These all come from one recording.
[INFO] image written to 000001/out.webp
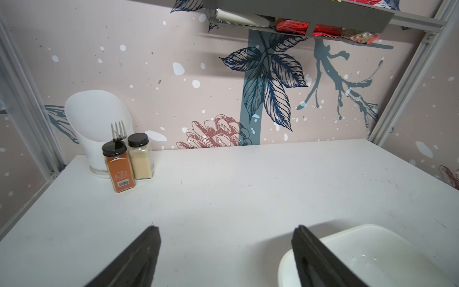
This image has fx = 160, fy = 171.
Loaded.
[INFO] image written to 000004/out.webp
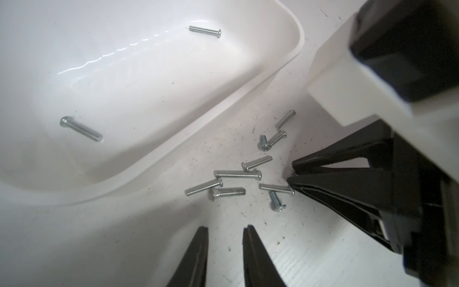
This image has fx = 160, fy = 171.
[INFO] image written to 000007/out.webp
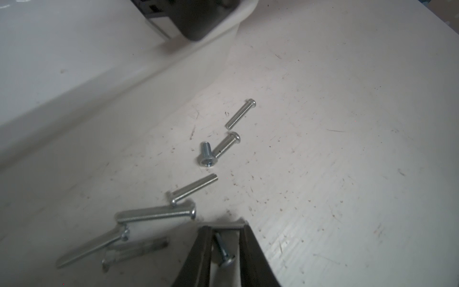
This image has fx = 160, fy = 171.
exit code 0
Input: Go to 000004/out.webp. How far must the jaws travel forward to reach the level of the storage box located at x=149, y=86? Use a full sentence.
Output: The remaining forward travel before the fingers are even with the storage box located at x=149, y=86 is 11.7 cm.
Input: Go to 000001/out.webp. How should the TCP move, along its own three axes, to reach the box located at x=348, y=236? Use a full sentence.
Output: Seen from the gripper's frame, the fingertips reach the box located at x=348, y=236 by moving 21.2 cm right, 17.8 cm down and 11.7 cm forward.
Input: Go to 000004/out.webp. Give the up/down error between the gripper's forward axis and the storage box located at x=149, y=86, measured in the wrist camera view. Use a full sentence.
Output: In the gripper's frame, the storage box located at x=149, y=86 sits relative to its pointing line, up or down, at 5.8 cm up.
